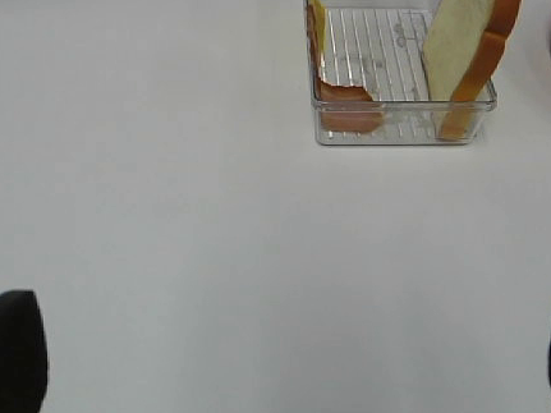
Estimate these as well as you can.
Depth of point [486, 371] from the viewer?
0.370 meters

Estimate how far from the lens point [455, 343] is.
0.380 meters

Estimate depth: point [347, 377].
0.365 meters

